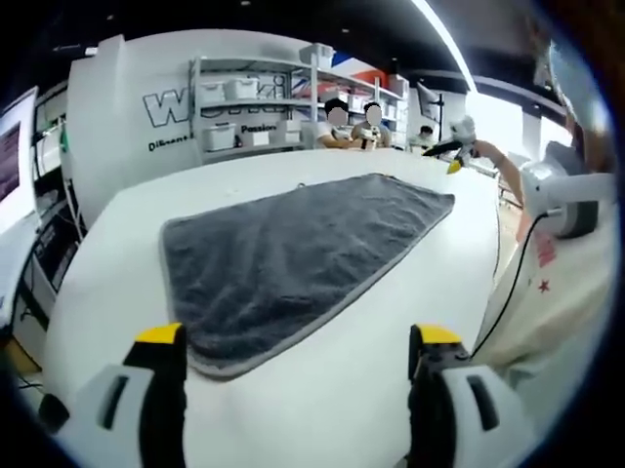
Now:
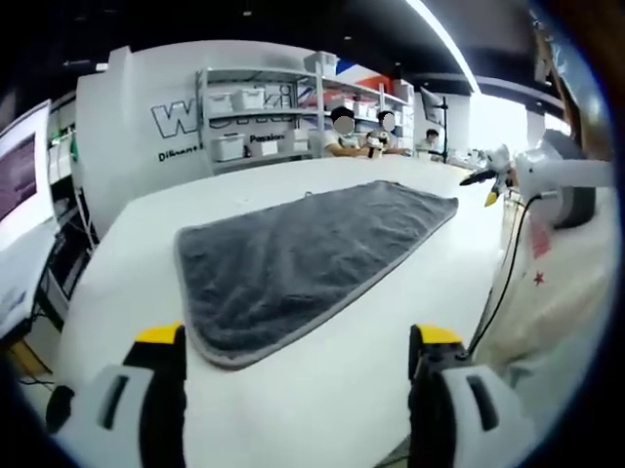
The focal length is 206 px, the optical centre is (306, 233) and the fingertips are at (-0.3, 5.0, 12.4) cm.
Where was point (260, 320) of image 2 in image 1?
[251, 325]
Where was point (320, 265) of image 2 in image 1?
[316, 262]
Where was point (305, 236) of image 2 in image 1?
[298, 230]
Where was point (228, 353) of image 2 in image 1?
[216, 362]
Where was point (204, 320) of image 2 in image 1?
[189, 324]
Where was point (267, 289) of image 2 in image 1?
[258, 288]
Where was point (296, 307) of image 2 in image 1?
[290, 310]
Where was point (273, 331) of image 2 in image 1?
[266, 336]
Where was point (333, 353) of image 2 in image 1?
[332, 360]
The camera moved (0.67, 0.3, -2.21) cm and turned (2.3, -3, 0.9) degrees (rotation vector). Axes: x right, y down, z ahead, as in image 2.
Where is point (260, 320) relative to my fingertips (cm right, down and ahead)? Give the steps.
In image 1: (251, 325)
Lens distortion: small
With the camera's turn undone = (251, 325) rotated by (-2.3, 3, -0.9) degrees = (263, 335)
Parallax in y = 335 − 320 = 15 px
Pixels from centre = 335 − 233 = 102 px
Depth = (focal length × move down − pixels from centre × move ahead) / parallax = (206 × 0.3 − 102 × (-2.21)) / 15 = (61.8 − (-225.42)) / 15 = 287.22 / 15 = 19.1 cm
Right of the camera ≈ -4.7 cm
Down from the camera ≈ 8.8 cm
Offset = (right, down, depth) − fingertips = (-4.7, 8.8, 19.1) − (-0.3, 5.0, 12.4) = (-4.4, 3.8, 6.7) cm
If I closed now, would that point be between the fingertips? no
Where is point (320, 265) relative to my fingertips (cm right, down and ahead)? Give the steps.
In image 1: (316, 262)
Lens distortion: small
With the camera's turn undone = (316, 262) rotated by (-2.3, 3, -0.9) degrees = (327, 270)
Parallax in x = 327 − 320 = 7 px, too small to triangulate
Estimated depth ≈ 27.8 cm
Right of the camera = (x − centre x) × depth / focal length = (320 − 306) × 27.8 / 206 = 1.9 cm
Down from the camera = (y − centre y) × depth / focal length = (265 − 233) × 27.8 / 206 = 4.3 cm
Offset = (right, down, depth) − fingertips = (1.9, 4.3, 27.8) − (-0.3, 5.0, 12.4) = (2.2, -0.7, 15.4) cm
If I closed now, would that point be between the fingertips? no
